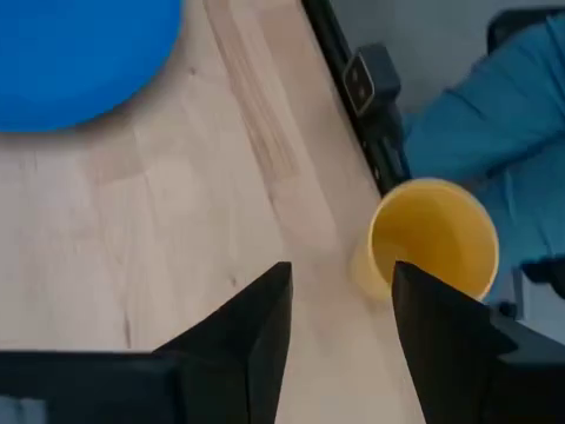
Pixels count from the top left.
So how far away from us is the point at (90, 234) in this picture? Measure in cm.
~32.1cm.
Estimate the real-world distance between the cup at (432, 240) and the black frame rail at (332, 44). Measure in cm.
~22.4cm.
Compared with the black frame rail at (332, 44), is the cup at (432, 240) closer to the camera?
Yep.
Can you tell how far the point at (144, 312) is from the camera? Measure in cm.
~30.8cm.
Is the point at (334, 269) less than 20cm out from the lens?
Nope.
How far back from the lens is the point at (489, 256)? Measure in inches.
~9.0in.
